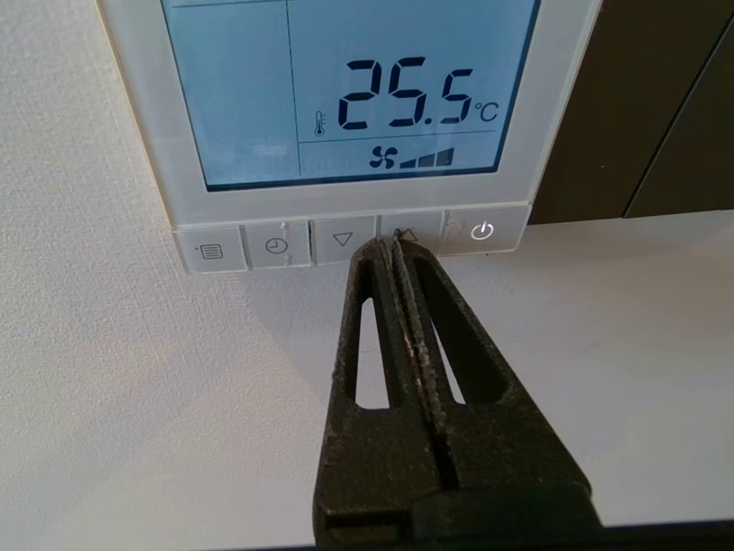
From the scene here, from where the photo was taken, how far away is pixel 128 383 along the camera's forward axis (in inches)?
6.71

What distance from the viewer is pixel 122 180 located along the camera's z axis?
11.7 centimetres

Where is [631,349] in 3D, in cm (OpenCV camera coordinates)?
(10.1, 2.9, 19.9)

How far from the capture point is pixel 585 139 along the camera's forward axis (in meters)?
0.11

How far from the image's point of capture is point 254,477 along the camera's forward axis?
0.23 m

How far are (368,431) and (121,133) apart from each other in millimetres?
86

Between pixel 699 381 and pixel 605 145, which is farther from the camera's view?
pixel 699 381

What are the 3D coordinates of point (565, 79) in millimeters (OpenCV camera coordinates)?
(37, -36, 95)

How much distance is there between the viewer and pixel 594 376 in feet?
0.69

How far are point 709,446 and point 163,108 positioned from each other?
30.7 cm

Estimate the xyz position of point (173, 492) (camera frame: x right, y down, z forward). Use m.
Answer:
(-0.095, 0.107, 0.233)

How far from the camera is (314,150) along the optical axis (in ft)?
0.32

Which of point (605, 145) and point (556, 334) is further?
point (556, 334)

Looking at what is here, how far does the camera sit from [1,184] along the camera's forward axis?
0.368ft

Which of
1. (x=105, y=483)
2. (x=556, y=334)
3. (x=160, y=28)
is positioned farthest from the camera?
(x=105, y=483)

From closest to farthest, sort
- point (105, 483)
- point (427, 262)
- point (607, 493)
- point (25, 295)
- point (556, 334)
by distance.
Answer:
point (427, 262)
point (25, 295)
point (556, 334)
point (105, 483)
point (607, 493)

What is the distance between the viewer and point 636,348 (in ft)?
0.65

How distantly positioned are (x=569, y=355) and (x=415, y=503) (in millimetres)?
147

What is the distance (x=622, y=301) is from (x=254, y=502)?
0.20m

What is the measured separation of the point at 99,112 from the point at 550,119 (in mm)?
96

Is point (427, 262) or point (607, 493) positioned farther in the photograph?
point (607, 493)

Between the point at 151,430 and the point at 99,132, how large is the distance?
132 mm

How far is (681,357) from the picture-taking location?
0.683 ft
